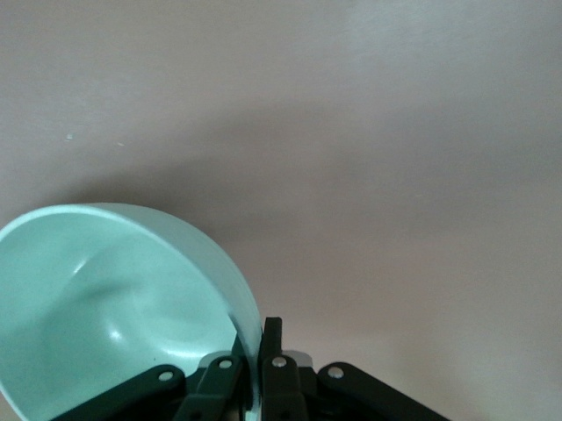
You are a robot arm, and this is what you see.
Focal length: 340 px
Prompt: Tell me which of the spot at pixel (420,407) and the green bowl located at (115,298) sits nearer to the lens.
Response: the spot at pixel (420,407)

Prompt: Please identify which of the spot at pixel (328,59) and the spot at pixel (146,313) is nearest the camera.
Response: the spot at pixel (146,313)

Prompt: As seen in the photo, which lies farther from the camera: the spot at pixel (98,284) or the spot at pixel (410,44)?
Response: the spot at pixel (410,44)

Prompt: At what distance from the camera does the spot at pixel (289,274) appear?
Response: about 41.2 centimeters

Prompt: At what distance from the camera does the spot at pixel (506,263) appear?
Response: about 37.7 centimeters

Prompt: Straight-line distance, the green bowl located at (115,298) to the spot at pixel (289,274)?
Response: about 24.6 centimeters

